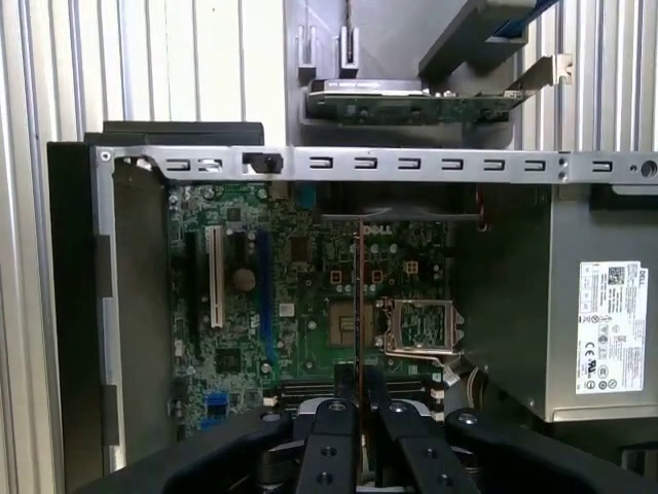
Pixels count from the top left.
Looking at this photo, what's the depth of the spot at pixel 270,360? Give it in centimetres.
~36.5 centimetres
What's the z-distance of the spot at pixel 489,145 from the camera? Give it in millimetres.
~379 millimetres
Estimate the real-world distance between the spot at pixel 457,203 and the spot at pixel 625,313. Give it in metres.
~0.120 metres
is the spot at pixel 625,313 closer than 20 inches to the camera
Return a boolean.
True
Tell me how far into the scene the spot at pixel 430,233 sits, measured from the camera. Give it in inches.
~14.5 inches
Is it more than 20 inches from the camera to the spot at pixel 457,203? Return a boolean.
False
